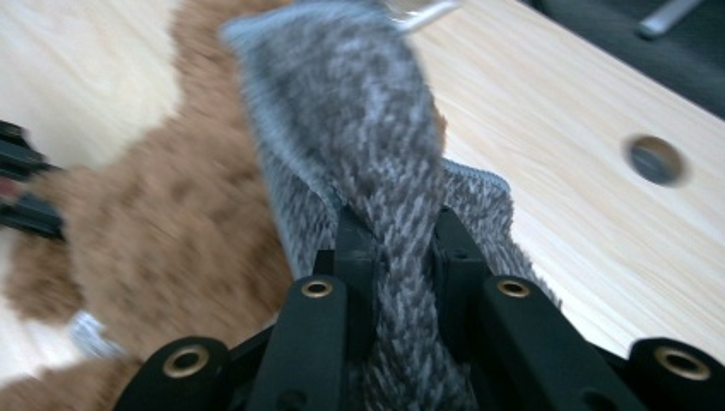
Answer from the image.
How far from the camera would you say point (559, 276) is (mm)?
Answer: Estimated at 255 millimeters.
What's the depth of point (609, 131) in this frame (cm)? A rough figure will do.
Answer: Maybe 32 centimeters.
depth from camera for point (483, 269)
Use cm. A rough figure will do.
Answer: 8 centimeters, roughly.
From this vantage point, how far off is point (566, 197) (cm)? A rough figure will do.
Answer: 28 centimeters from the camera.
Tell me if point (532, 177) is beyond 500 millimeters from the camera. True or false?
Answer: false
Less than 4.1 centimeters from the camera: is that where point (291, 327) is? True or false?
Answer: false
